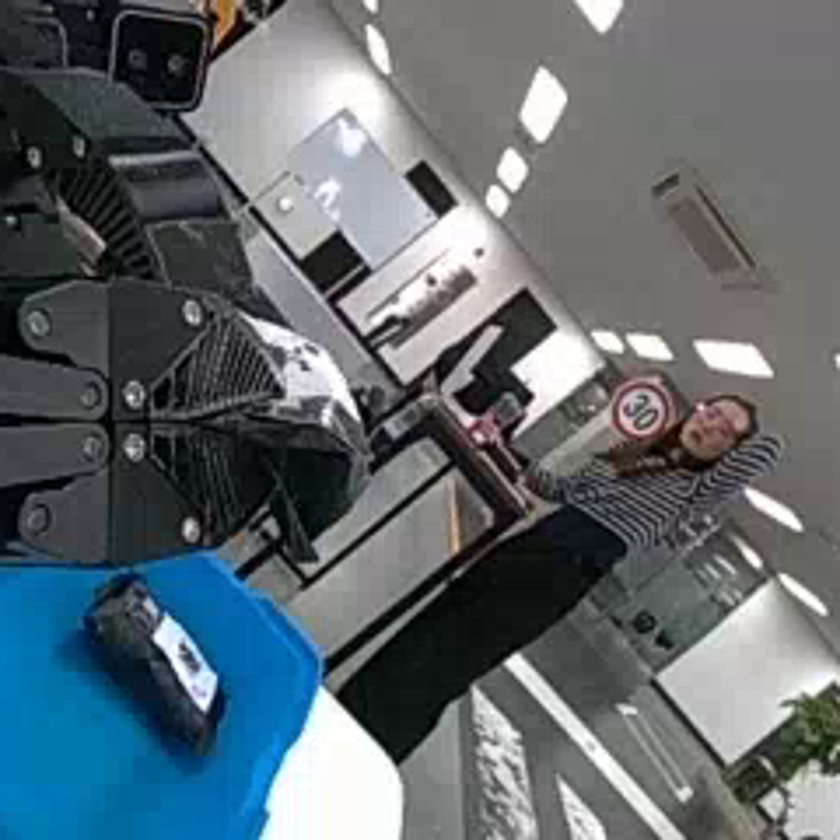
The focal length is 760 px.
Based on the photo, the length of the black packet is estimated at 125 millimetres.
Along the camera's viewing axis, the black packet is 504 millimetres out.
